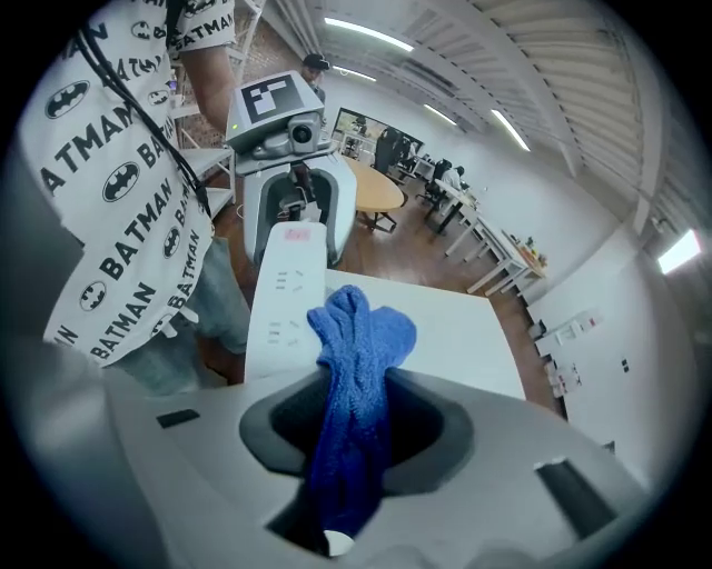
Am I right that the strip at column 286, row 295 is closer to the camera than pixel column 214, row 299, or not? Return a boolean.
true

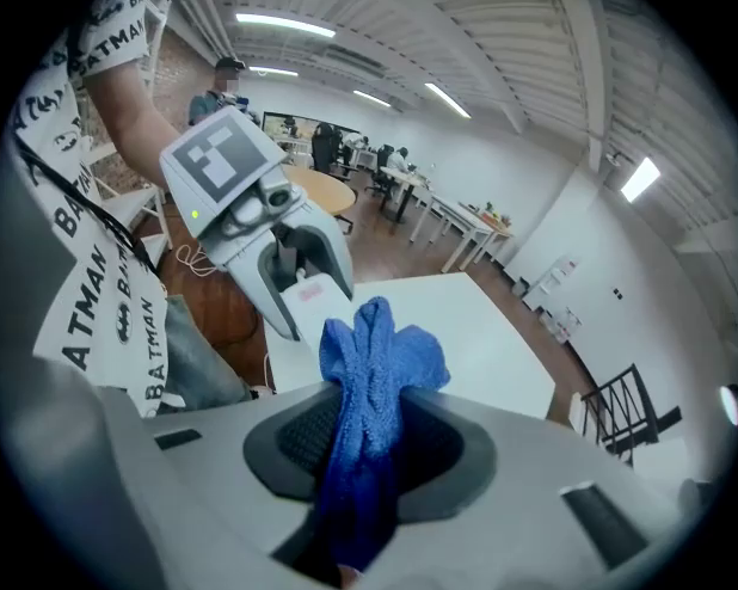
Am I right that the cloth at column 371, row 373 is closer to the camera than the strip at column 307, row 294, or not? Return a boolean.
true

